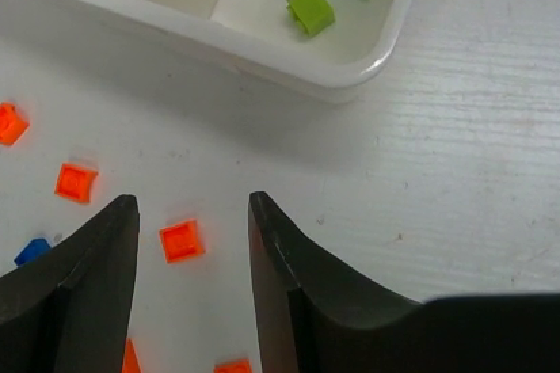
Input: If the photo were flipped vertically, which side would the orange lego seen at (183,240) be on, right or left?
Output: left
Input: If the image were mistakenly rotated 180 degrees, which side of centre would the orange lego seen at (183,240) land on, right or left?
Output: right
